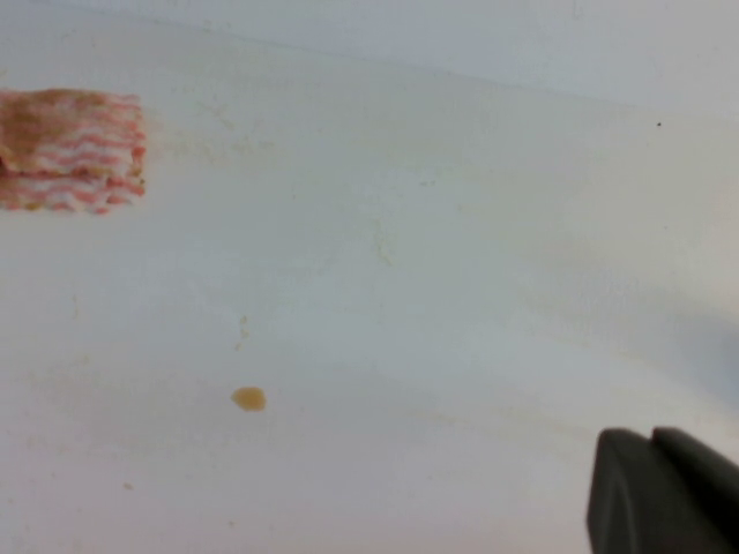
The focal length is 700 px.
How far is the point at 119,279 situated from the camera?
13.36 inches

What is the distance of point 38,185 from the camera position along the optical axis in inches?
14.61

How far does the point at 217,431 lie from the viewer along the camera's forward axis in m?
0.28

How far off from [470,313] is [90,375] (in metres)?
0.18

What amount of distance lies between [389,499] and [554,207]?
246mm

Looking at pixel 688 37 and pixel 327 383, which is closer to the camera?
pixel 327 383

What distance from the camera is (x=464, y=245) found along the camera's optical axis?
0.40 meters

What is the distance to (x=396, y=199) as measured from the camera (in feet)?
1.40

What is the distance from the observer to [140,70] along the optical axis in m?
0.49

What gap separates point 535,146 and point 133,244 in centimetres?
29.0

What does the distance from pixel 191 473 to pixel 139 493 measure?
20mm

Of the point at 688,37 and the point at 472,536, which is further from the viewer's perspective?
the point at 688,37

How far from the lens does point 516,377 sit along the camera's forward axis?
0.33 m

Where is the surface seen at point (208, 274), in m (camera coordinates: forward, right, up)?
(0.352, -0.077, 0.005)

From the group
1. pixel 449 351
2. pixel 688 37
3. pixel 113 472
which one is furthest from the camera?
pixel 688 37

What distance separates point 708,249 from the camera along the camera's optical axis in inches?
17.15

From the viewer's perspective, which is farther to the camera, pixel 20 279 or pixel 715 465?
pixel 20 279

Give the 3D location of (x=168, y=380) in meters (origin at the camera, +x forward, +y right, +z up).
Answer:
(0.301, -0.082, -0.041)

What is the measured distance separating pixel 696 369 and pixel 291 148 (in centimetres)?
26.9

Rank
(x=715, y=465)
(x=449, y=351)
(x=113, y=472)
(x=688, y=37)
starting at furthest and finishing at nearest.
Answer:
(x=688, y=37) > (x=449, y=351) > (x=113, y=472) > (x=715, y=465)

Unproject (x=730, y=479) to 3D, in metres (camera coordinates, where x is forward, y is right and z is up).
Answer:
(0.093, 0.049, -0.026)

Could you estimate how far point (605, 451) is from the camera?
109 mm

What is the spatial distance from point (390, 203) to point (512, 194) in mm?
84
